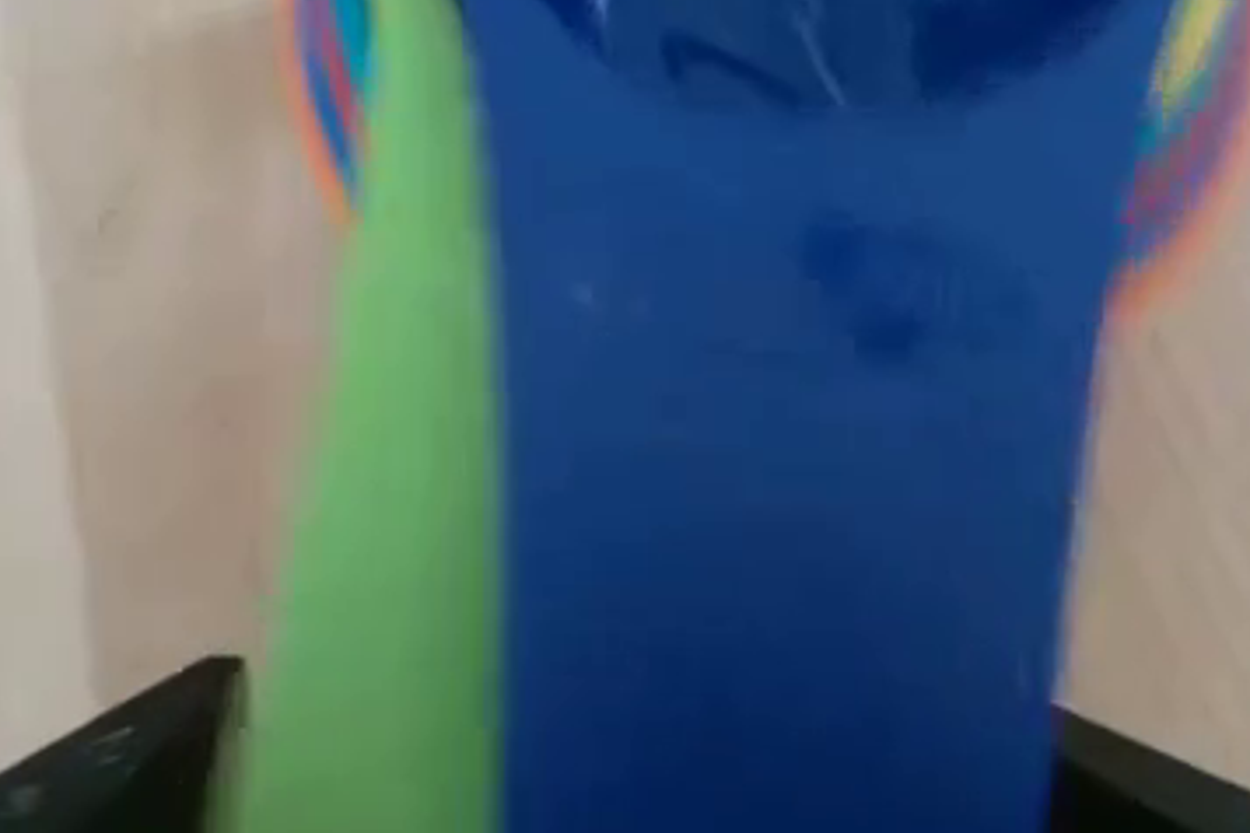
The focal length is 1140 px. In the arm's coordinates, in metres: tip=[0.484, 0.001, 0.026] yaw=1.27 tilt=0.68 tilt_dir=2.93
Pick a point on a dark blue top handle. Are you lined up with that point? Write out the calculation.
Dark blue top handle: pixel (779, 589)
Going straight down, the gripper lands at: (575, 726)
Gap right in the picture: about 0.014 m
Gap up in the picture: about 0.004 m
Picture right, in the arm's axes = (cos(yaw), sin(yaw)) = (cos(1.27), sin(1.27)) = (0.296, 0.955)
Picture up, in the arm's axes = (-sin(yaw), cos(yaw)) = (-0.955, 0.296)
Move = gap right * picture right + gap up * picture up = 0.014 * (0.296, 0.955) + 0.004 * (-0.955, 0.296) = (0.000, 0.015) m
New position = tip + move = (0.484, 0.001) + (0.000, 0.015) = (0.484, 0.016) m
Length of the move = sqrt(0.000^2 + 0.015^2) = 0.015 m
Lined up (within 0.02 m)? 0.015 < 0.02, so yes
